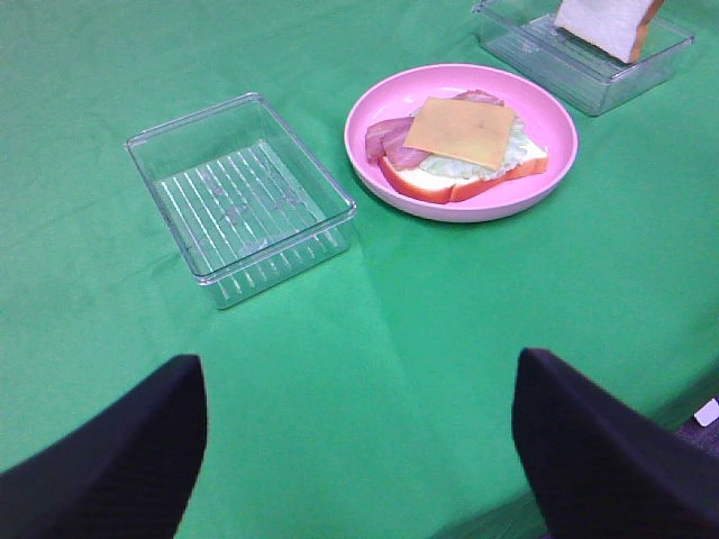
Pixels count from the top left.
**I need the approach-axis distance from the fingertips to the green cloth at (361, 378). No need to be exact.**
Approximately 23 cm.

